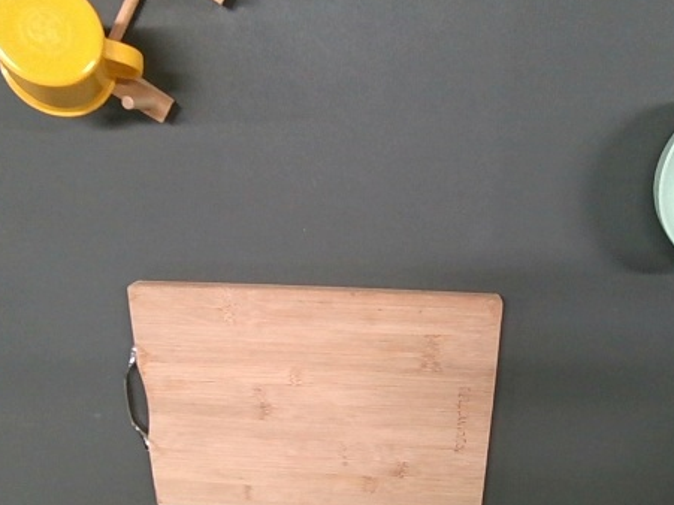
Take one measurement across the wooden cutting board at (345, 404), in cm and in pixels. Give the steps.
True size ≈ 32.7 cm
Edges: (145, 396), (492, 411)
Size in pixels = √((492 − 145)² + (411 − 396)²) = 347 px
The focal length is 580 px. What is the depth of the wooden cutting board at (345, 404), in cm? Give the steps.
Depth = focal length × true size / size in pixels = 580 × 32.7 / 347 = 54.7 cm
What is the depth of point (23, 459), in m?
0.60
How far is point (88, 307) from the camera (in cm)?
53.7
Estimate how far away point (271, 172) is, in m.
0.48
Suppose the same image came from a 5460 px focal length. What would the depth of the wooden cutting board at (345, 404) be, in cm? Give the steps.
Depth = focal length × true size / size in pixels = 5460 × 32.7 / 347 = 514.5 cm
